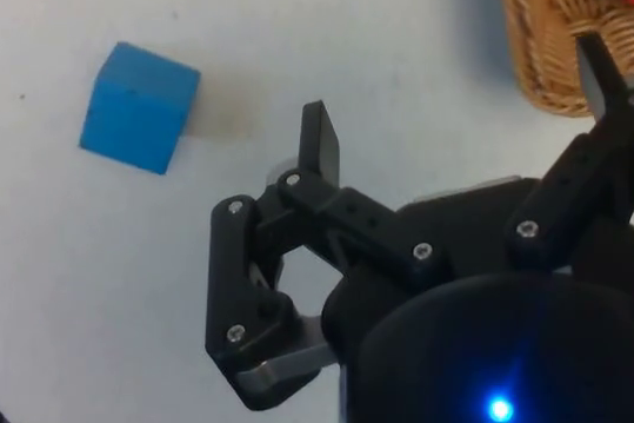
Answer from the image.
What depth does the camera see the blue block @ (138,107) at? No need to be exact. Tell me briefly. -> 39 cm, roughly.
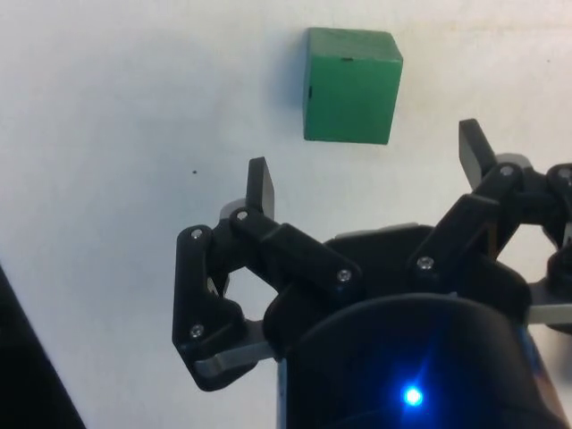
What depth does the camera see the green block @ (350,85) at? No need to be exact. Tell me briefly. -> 29 cm, roughly.
